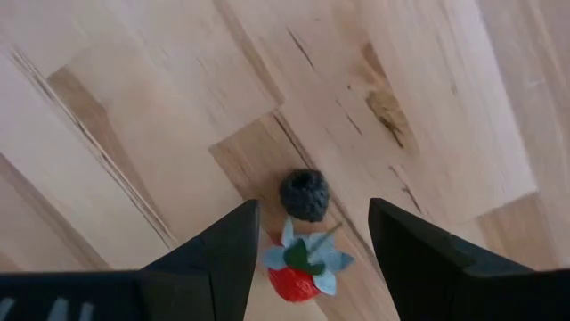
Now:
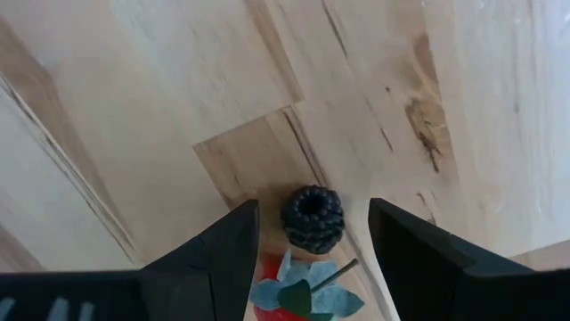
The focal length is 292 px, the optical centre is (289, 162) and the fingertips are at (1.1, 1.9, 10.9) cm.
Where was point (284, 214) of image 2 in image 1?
[282, 192]
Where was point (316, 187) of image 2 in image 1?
[305, 170]
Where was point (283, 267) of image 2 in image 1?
[286, 235]
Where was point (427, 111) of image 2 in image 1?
[382, 99]
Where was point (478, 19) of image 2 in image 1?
[407, 26]
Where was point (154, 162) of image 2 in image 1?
[180, 164]
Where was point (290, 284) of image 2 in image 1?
[292, 246]
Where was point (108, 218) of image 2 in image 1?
[148, 212]
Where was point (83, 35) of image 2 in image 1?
[125, 76]
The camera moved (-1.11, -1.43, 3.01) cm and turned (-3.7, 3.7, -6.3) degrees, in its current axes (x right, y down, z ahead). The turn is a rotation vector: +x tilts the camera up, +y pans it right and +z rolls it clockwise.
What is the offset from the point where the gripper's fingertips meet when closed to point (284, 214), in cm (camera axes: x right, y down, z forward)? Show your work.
In image 1: (282, 192)
Lens distortion: small
With the camera's turn undone = (282, 192) rotated by (3.7, -3.7, 6.3) degrees = (261, 171)
Disparity in y = 171 - 214 = -43 px
Pixels from centre = 171 - 162 = 9 px
Depth = (focal length · move down - pixels from centre · move ahead) / disparity = (292 · (-1.43) - 9 · 3.01) / (-43) = (-417.56 - 27.09) / (-43) = -444.65 / (-43) = 10.3 cm
Right of the camera = (x - centre x) · depth / focal length = (284 - 289) · 10.3 / 292 = -0.2 cm
Down from the camera = (y - centre y) · depth / focal length = (214 - 162) · 10.3 / 292 = 1.8 cm
From the fingertips = (right, down, depth) - fingertips = (-0.2, 1.8, 10.3) - (1.1, 1.9, 10.9) = (-1.3, -0.1, -0.6) cm
Would closing now pinch that exact spot? yes
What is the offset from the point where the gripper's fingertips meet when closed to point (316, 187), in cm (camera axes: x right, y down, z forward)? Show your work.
In image 1: (305, 170)
Lens distortion: small
With the camera's turn undone = (305, 170) rotated by (3.7, -3.7, 6.3) degrees = (286, 152)
Disparity in y = 152 - 187 = -35 px
Pixels from centre = 152 - 162 = -10 px
Depth = (focal length · move down - pixels from centre · move ahead) / disparity = (292 · (-1.43) - (-10) · 3.01) / (-35) = (-417.56 - (-30.1)) / (-35) = -387.46 / (-35) = 11.1 cm
Right of the camera = (x - centre x) · depth / focal length = (316 - 289) · 11.1 / 292 = 1.0 cm
Down from the camera = (y - centre y) · depth / focal length = (187 - 162) · 11.1 / 292 = 1.0 cm
From the fingertips = (right, down, depth) - fingertips = (1.0, 1.0, 11.1) - (1.1, 1.9, 10.9) = (-0.1, -0.9, 0.2) cm
Would closing now pinch that exact spot? yes
